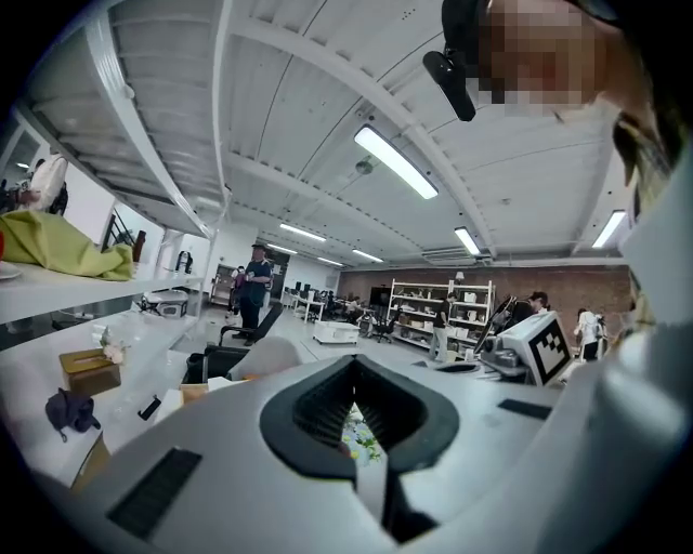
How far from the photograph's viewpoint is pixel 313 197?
9.042ft

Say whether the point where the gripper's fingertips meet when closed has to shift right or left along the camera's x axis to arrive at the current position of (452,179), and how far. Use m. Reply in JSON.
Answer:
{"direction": "right", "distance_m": 1.248}

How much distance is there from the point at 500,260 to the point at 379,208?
11.192 feet

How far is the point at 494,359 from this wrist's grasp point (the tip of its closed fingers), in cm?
17.9

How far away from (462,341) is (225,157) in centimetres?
608.9

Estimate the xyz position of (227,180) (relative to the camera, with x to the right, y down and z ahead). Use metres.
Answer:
(-2.461, -1.940, 2.566)

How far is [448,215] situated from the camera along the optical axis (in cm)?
271.8

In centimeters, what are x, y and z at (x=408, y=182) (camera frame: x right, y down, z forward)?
(68.1, -109.7, 169.7)

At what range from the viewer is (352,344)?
3840 mm

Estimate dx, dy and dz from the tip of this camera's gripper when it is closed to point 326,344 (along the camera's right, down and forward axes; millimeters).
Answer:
(-545, 1501, 3413)

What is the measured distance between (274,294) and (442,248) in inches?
205.94

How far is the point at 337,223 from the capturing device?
4037mm

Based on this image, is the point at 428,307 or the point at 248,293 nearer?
the point at 248,293

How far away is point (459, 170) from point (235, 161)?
3.265 metres

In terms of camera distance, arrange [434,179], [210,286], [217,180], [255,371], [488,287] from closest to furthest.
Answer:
[255,371] → [217,180] → [434,179] → [488,287] → [210,286]

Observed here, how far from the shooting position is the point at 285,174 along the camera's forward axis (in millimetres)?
2399

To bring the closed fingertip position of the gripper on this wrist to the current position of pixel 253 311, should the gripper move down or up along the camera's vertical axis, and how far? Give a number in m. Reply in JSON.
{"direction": "down", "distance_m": 0.544}

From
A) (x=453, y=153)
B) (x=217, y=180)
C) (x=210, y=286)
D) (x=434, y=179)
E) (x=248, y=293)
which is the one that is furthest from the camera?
(x=210, y=286)

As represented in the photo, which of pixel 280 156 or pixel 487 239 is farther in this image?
pixel 487 239

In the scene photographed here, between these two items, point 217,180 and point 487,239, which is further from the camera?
point 487,239

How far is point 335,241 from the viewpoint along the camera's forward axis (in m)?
4.996

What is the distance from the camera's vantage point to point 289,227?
3.785 m

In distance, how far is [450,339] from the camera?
3.701 meters

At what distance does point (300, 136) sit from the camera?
167.0 centimetres

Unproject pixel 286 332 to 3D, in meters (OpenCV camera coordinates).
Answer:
(-1.529, 1.361, 3.665)

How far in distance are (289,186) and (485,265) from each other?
4.874m

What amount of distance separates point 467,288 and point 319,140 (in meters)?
4.471
